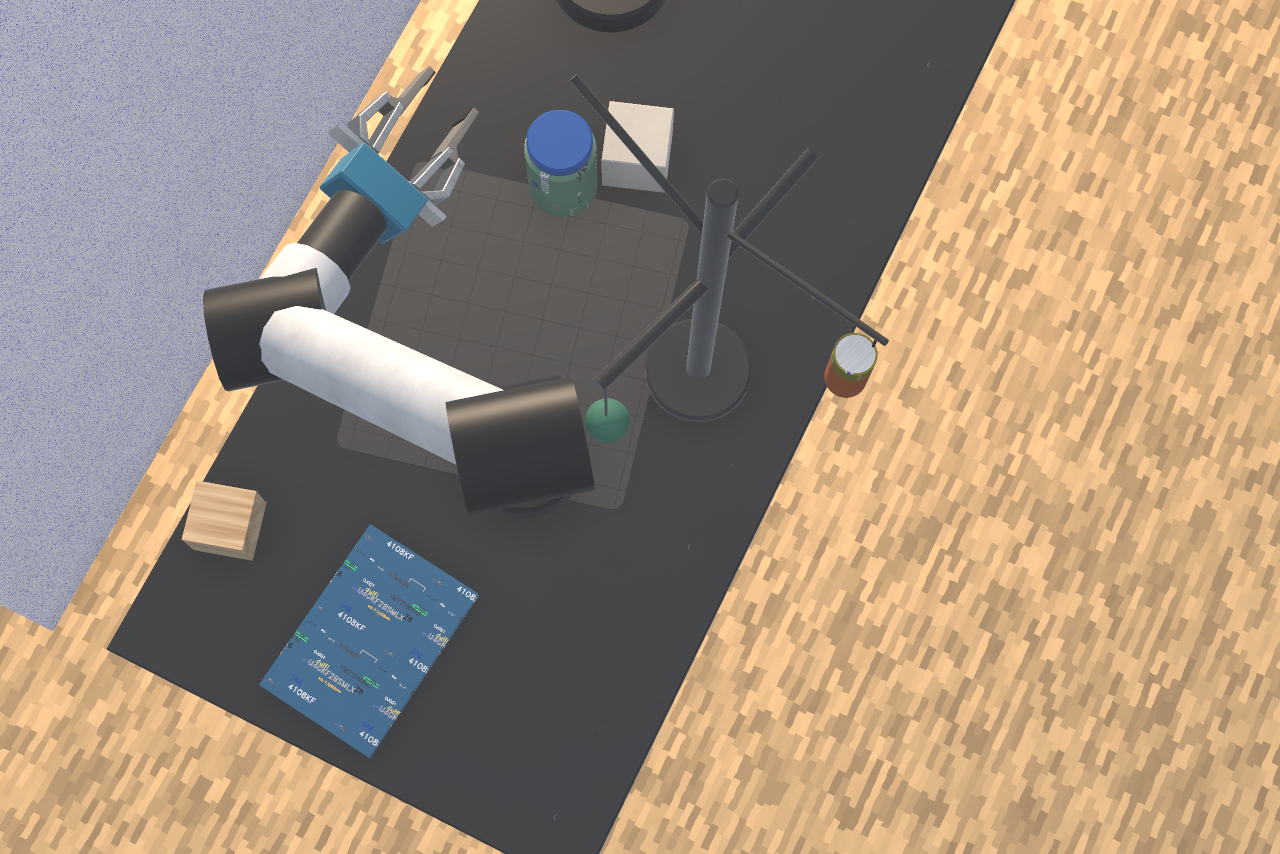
### depth from camera for the cube at (x=648, y=135)
~1.79m

### Does the book at (x=369, y=640) appear closer to the camera than pixel (x=942, y=218) in this picture?
yes

### At what distance from the camera does the battery at (x=850, y=365) appear?
~1.35m

### pixel (x=245, y=202) vs the jar at (x=561, y=163), which is further away
pixel (x=245, y=202)

### Say which is nearer to the lens: pixel (x=418, y=154) or pixel (x=78, y=356).
pixel (x=418, y=154)

### In three-dimensional space, how far apart are pixel (x=418, y=154) and the jar at (x=561, y=163)?
~0.20m

### Can you tell if pixel (x=244, y=678) is closer to the camera than pixel (x=244, y=277)?
yes

